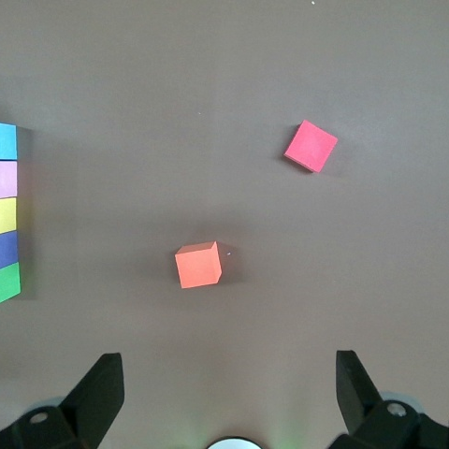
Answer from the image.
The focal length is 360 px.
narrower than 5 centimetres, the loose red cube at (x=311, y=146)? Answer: no
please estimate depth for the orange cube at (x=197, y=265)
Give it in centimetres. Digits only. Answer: 59
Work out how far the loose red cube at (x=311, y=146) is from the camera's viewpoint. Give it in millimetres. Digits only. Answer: 562
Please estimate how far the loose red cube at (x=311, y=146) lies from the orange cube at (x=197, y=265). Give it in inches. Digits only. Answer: 10
